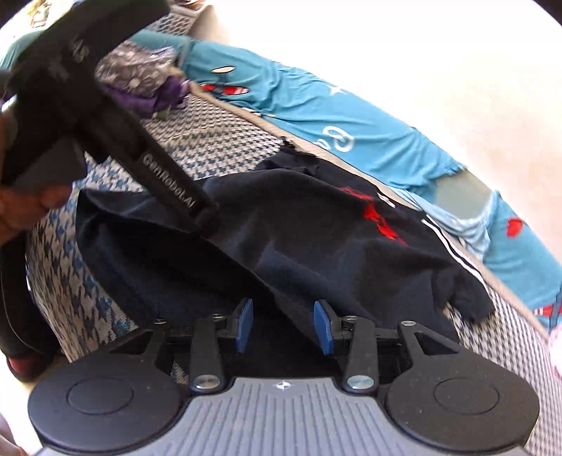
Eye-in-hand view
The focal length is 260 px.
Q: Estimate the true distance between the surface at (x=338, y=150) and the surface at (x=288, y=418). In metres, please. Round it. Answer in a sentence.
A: The surface at (x=338, y=150) and the surface at (x=288, y=418) are 0.59 metres apart.
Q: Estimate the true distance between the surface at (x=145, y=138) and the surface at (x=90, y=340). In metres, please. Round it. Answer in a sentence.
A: The surface at (x=145, y=138) and the surface at (x=90, y=340) are 0.15 metres apart.
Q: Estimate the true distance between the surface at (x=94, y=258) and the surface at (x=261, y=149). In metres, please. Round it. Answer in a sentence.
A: The surface at (x=94, y=258) and the surface at (x=261, y=149) are 0.38 metres apart.
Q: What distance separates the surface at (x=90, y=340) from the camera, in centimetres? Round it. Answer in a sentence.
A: The camera sees the surface at (x=90, y=340) at a depth of 15 centimetres.
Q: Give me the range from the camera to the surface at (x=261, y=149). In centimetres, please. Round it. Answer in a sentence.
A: Measured from the camera, the surface at (x=261, y=149) is 47 centimetres away.
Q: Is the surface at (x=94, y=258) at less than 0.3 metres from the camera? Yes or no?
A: yes
